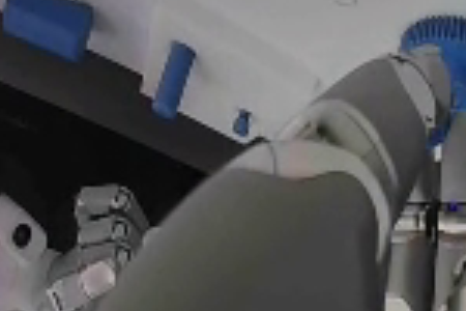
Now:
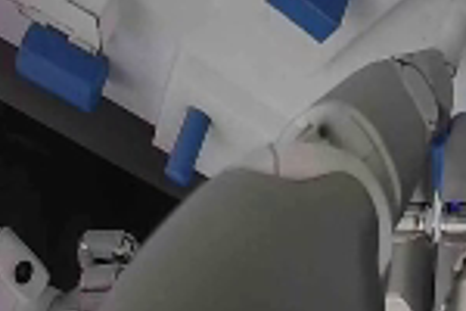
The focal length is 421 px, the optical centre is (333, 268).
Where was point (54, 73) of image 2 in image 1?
[39, 26]
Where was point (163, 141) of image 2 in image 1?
[149, 86]
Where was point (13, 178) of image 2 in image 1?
[6, 159]
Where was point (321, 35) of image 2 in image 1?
out of view
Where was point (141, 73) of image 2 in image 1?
[125, 17]
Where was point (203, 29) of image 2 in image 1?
out of view
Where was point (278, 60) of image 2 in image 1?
out of view
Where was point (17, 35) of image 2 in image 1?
out of view
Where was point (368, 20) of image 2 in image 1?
out of view
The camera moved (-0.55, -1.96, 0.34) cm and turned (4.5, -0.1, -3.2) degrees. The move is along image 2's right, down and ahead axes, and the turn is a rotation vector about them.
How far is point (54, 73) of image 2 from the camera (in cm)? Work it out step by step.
Same point in image 1: (39, 26)
Lens distortion: too large to triangulate
Estimated depth ≈ 22.7 cm
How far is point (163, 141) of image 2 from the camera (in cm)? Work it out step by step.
Same point in image 1: (149, 86)
Lens distortion: too large to triangulate
Estimated depth ≈ 31.8 cm
